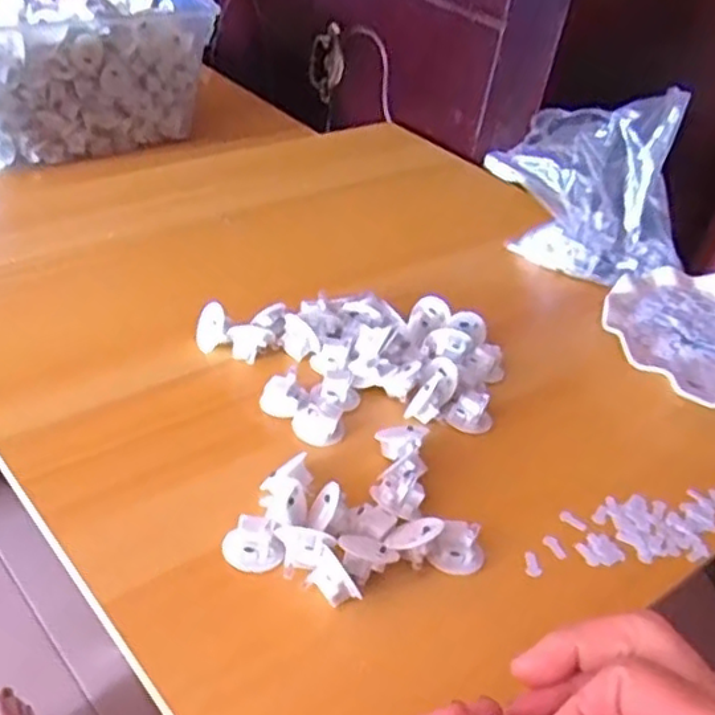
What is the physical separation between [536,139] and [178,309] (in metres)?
0.356

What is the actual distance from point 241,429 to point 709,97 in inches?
39.24

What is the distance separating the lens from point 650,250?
0.715 metres

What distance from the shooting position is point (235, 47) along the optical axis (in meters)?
1.261

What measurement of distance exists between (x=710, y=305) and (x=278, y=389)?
14.82 inches

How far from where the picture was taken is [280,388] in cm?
50.1

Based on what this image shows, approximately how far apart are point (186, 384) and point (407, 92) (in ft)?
1.949

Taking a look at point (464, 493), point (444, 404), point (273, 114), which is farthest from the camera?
point (273, 114)

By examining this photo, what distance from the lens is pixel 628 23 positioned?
4.166 feet

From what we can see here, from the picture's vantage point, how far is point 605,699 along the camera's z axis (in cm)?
26.9

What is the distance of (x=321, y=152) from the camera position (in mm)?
846

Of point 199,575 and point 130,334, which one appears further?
point 130,334

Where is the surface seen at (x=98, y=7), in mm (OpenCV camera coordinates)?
(-257, -339, 801)

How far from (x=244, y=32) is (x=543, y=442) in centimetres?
94.5

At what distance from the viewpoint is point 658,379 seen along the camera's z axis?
563 millimetres

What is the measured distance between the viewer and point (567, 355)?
1.945 ft

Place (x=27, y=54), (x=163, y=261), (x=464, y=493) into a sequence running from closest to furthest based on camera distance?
(x=464, y=493) → (x=163, y=261) → (x=27, y=54)

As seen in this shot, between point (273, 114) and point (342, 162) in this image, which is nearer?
point (342, 162)

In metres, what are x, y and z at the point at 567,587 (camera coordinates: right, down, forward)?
(0.115, 0.128, 0.424)

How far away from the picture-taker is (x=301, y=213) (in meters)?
0.773

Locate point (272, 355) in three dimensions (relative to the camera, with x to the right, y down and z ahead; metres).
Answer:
(-0.061, 0.000, 0.548)

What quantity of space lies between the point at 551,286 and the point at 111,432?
40.2 centimetres

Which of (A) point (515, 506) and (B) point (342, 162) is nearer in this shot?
(A) point (515, 506)
